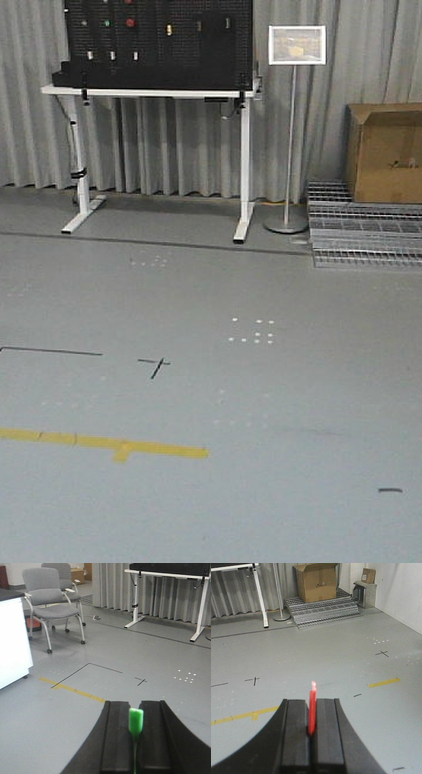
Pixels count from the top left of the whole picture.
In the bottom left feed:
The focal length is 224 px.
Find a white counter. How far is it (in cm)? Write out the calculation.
Position in the image: (8, 642)
Endpoints: (11, 590), (11, 683)
Apparent size = 683 - 590 = 93 px
Actual size ≈ 77.3 cm
Depth = focal length * actual size / apparent size = 224 * 77.3 / 93 = 186.2 cm
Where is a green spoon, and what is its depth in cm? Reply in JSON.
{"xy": [136, 720], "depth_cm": 9.9}
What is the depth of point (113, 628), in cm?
336.3
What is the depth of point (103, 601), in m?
4.26
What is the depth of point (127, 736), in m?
0.09
